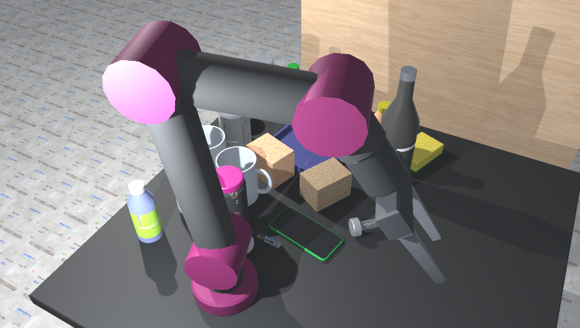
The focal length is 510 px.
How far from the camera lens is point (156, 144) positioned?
688 millimetres

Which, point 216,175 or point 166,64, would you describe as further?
point 216,175

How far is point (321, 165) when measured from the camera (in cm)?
110.0

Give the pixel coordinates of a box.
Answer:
(325, 184)

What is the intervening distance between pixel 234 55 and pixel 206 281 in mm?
2207

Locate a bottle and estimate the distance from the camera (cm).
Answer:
[144, 212], 97.2 cm

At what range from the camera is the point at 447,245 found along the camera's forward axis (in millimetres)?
1017

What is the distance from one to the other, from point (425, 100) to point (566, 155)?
43.5cm

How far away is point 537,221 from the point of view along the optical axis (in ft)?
3.479

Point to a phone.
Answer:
(306, 234)

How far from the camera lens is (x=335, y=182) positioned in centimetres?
106.2

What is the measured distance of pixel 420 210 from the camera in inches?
30.59

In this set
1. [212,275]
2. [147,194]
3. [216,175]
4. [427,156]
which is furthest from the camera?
[427,156]

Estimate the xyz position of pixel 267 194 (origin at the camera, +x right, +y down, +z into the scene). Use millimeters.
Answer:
(-50, 68, 1128)

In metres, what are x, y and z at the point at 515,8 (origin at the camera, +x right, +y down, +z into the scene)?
(0.577, -0.399, 1.297)

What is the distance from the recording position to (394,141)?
3.332 ft

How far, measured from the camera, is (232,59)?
62.4cm

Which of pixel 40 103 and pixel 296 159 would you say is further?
pixel 40 103

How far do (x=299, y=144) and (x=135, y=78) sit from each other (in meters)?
0.691

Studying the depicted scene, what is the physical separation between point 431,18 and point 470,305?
0.838m
